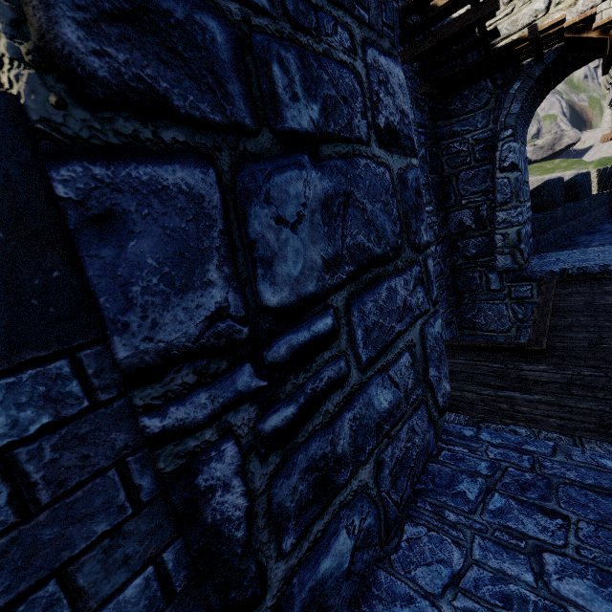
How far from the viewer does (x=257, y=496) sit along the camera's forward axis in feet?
3.41

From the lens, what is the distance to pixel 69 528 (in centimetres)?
69

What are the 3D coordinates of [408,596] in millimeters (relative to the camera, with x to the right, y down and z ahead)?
(486, 1373, 1447)

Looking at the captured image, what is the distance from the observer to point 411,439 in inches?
78.0

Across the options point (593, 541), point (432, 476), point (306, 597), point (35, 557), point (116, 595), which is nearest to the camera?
point (35, 557)

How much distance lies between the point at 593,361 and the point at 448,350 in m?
1.33

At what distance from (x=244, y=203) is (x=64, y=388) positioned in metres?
0.72

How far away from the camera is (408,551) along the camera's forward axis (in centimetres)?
164

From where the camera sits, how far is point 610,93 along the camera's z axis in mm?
38750

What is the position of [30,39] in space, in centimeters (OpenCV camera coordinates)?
(-59, -57, 65)

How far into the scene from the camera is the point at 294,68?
125 cm

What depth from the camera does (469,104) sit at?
6680 millimetres

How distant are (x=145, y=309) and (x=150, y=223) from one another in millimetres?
227

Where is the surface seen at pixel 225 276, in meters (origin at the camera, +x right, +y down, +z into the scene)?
(-0.26, -0.09, 0.97)

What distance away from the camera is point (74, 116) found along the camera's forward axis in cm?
70

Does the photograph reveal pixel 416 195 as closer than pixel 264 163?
No

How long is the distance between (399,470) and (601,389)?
2029 mm

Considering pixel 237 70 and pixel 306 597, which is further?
pixel 306 597

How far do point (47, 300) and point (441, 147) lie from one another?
837cm

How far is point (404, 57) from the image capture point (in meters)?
5.43

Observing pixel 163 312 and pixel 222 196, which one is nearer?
pixel 163 312

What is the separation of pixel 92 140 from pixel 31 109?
11 cm

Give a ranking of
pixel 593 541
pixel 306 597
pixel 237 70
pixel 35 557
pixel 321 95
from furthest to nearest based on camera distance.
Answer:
pixel 593 541
pixel 321 95
pixel 306 597
pixel 237 70
pixel 35 557
